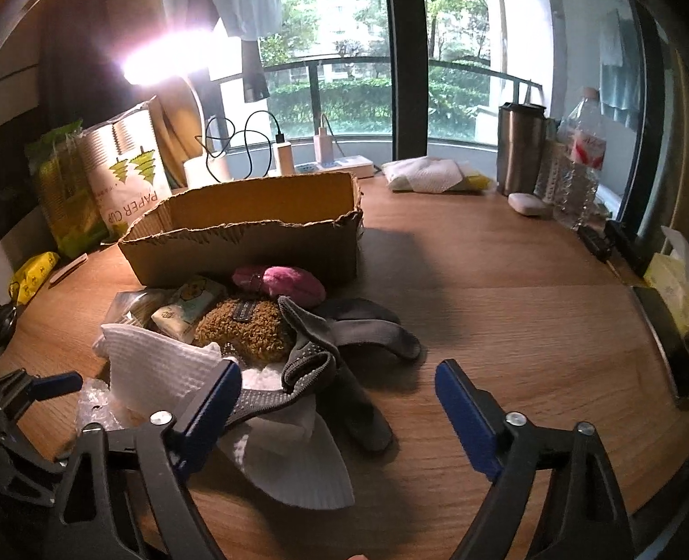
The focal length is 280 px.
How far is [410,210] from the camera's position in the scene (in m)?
0.364

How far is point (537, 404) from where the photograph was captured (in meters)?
0.144

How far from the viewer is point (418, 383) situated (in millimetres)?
172

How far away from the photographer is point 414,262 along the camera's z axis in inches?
10.76

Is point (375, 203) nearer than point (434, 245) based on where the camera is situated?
No

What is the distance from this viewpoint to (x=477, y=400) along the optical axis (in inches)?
3.08

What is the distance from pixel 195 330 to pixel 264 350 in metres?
0.077

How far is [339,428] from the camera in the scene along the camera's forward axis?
14.8 cm

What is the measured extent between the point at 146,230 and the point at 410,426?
0.345 m

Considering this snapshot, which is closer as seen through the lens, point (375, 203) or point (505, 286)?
point (505, 286)

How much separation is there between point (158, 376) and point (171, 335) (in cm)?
6.8

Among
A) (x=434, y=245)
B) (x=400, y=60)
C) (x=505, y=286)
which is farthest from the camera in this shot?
(x=400, y=60)

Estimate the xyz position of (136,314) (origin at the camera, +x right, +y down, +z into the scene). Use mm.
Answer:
(-185, 30, 194)

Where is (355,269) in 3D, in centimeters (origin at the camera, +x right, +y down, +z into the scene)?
(1.0, -0.9, 24.7)

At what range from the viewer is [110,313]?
0.196m

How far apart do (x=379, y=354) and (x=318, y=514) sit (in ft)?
0.386

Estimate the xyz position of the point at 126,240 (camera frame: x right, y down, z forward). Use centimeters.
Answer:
(-24.3, -4.6, 23.5)

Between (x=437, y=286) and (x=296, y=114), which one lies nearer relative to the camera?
(x=437, y=286)

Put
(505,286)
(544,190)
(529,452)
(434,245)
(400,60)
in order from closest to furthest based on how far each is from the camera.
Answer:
1. (529,452)
2. (505,286)
3. (434,245)
4. (544,190)
5. (400,60)

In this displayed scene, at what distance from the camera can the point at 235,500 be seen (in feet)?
0.369

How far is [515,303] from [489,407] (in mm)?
184

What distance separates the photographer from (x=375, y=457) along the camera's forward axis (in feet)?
0.444

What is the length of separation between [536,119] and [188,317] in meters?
0.524
